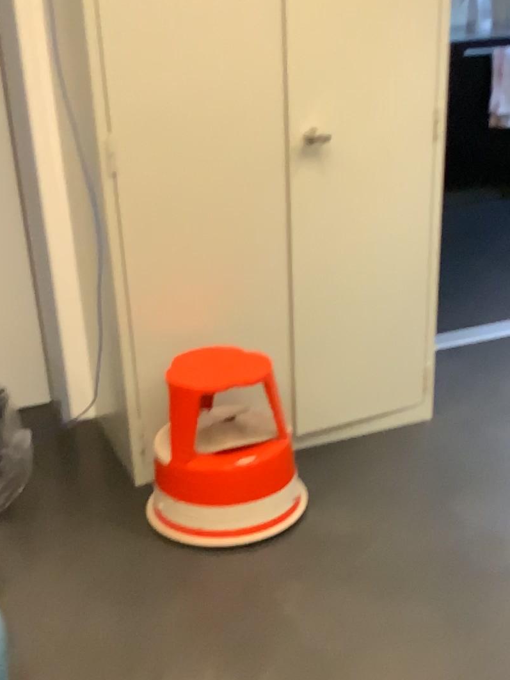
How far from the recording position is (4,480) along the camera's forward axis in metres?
2.83

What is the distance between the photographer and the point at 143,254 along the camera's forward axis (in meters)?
2.73

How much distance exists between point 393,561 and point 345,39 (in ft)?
4.53

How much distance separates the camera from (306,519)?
273cm

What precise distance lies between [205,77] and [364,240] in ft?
2.20

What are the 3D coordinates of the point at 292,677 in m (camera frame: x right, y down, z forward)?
(0.08, 0.73, 2.14)

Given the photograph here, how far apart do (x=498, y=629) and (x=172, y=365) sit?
104 centimetres

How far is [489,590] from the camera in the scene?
2378 mm

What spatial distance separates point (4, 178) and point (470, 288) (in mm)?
2062

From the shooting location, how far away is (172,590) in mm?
2462

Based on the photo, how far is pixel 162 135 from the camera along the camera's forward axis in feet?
8.65

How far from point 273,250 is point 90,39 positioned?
749mm

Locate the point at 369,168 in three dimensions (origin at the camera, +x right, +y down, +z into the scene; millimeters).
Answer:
(326, -486, 2883)

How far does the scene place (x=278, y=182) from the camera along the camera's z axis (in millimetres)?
2800

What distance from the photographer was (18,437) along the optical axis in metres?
3.14

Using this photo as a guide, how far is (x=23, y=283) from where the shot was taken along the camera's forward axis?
3.35 metres

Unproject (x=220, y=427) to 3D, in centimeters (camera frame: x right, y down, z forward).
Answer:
(-9, 23, 269)
